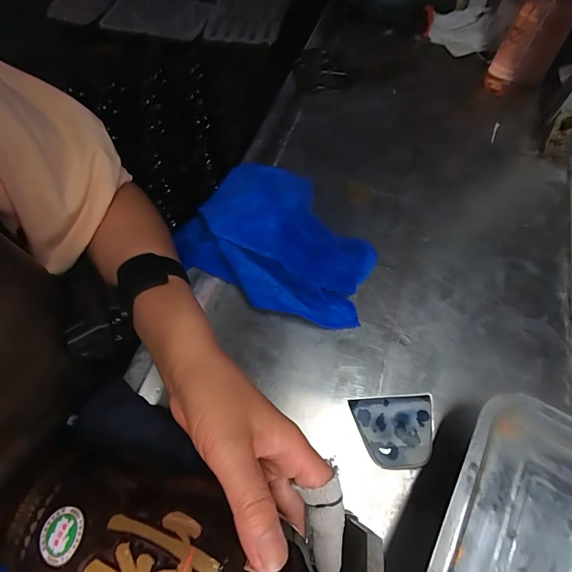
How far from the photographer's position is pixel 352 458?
31.6cm

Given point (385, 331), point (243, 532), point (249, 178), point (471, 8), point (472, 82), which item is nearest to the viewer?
point (243, 532)

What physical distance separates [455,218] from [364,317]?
19.3cm

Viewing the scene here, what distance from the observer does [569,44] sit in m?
0.534

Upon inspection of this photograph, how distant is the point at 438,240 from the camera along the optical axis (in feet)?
1.409

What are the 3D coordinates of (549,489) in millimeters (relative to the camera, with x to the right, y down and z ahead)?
(203, 157, 268)

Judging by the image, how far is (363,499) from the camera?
0.303 meters

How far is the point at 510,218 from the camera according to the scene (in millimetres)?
459

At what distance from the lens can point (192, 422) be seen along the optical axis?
197 mm

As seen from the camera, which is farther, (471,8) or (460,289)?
(471,8)

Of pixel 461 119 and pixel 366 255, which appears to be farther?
pixel 461 119

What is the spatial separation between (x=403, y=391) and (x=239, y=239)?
22.9cm

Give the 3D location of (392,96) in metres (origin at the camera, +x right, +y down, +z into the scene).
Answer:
(0.177, -0.315, 0.577)

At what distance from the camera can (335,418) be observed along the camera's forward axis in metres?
0.331

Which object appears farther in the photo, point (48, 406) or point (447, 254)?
point (447, 254)

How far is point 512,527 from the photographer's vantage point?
25.4 centimetres

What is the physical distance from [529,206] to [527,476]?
13.76 inches

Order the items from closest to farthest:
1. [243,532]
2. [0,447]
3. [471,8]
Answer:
[243,532] < [0,447] < [471,8]

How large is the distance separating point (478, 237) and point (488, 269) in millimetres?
47

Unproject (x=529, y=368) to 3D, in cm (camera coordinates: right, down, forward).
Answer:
(25.3, 8.6, 36.2)

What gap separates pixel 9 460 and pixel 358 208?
0.417 m

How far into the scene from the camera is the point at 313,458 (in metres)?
0.217

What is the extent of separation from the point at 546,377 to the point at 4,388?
0.463m
